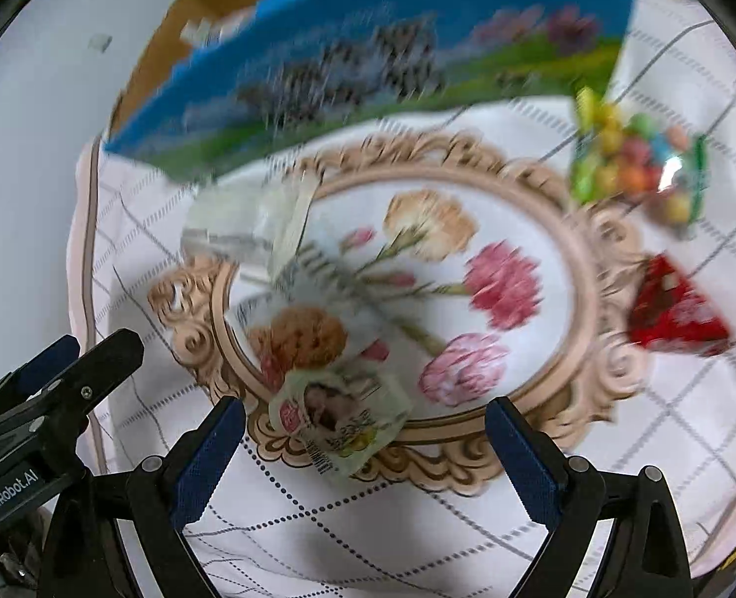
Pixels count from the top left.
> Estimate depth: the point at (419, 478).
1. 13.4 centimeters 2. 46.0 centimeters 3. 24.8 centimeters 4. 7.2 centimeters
1. 13.4 centimeters
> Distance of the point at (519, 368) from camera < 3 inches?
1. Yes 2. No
2. No
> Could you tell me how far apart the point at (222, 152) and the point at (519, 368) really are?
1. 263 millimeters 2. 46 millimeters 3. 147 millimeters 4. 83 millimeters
1. 263 millimeters
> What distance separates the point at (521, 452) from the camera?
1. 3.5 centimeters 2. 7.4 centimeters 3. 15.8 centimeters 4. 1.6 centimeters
2. 7.4 centimeters
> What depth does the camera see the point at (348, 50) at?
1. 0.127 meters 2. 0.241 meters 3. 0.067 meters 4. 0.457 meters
1. 0.127 meters
